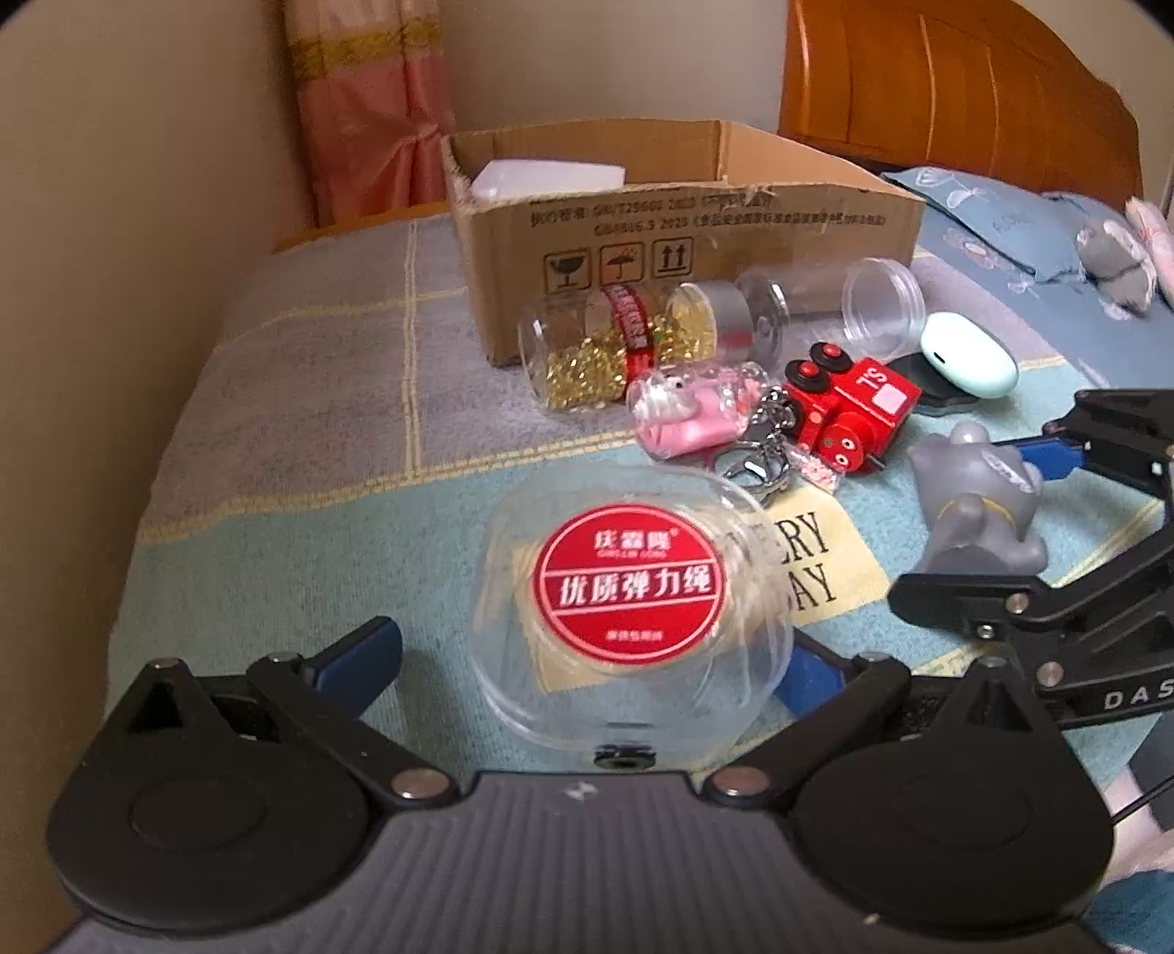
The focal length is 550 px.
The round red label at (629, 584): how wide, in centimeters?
4.2 centimeters.

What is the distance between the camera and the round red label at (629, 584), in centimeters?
11.7 centimeters.

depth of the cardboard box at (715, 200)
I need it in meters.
0.205 meters.

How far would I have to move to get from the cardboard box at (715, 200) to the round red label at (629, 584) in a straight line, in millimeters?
176 millimeters.

